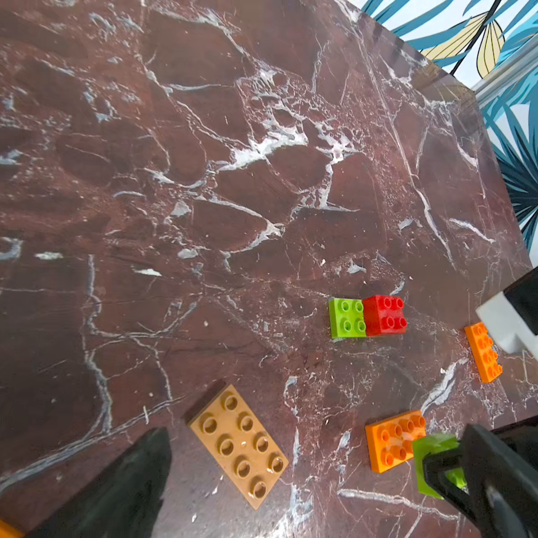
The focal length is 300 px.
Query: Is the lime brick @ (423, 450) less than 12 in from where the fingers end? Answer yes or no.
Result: yes
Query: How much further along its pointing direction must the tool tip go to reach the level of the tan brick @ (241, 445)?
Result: 2.3 in
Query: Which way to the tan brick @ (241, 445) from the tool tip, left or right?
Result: left
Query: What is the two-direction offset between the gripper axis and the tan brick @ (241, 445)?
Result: left by 1.8 in, down by 3.5 in
